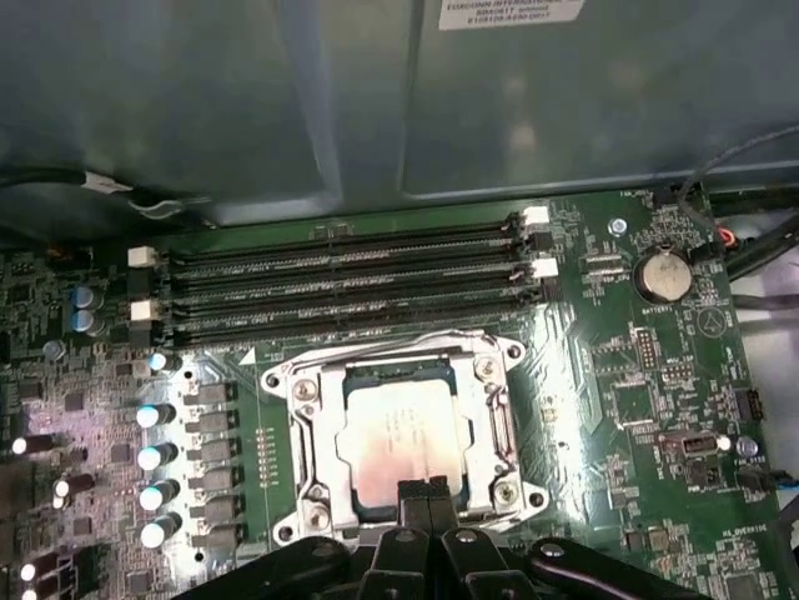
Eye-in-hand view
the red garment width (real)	not in this picture
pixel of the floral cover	can't see any floral cover
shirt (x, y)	no shirt in this image
